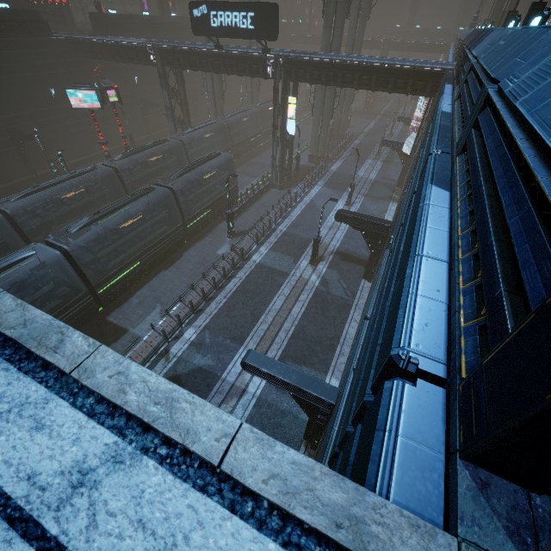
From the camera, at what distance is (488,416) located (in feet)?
4.94

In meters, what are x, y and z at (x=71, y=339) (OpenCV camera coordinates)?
(-1.58, 0.50, 2.14)

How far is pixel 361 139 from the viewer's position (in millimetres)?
45844

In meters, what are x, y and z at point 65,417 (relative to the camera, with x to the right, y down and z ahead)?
(-1.35, 0.92, 1.77)

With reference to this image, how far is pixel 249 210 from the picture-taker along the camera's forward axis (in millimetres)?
27609

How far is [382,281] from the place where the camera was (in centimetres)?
730

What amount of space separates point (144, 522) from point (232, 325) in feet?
52.6

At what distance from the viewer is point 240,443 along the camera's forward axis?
5.42 feet

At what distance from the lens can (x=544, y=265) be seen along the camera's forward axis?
5.18ft

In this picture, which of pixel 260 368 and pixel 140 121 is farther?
pixel 140 121

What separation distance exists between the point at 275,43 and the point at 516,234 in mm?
87805

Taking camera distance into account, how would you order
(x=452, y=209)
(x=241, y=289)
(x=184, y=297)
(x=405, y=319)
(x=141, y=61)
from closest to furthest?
(x=405, y=319), (x=452, y=209), (x=184, y=297), (x=241, y=289), (x=141, y=61)

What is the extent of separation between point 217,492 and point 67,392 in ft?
4.05

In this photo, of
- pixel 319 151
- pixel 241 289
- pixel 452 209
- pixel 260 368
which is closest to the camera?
pixel 452 209

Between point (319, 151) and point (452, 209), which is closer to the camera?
point (452, 209)

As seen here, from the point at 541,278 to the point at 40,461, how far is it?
3023 millimetres

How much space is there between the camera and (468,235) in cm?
311

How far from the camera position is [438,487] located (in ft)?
5.52

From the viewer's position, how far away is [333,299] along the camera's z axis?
19.1 meters

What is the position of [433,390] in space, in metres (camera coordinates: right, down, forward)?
(1.22, 0.89, 2.13)

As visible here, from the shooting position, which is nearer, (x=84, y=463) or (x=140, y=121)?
(x=84, y=463)

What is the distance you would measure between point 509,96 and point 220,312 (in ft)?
54.0

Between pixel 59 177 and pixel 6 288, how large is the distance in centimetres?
1013
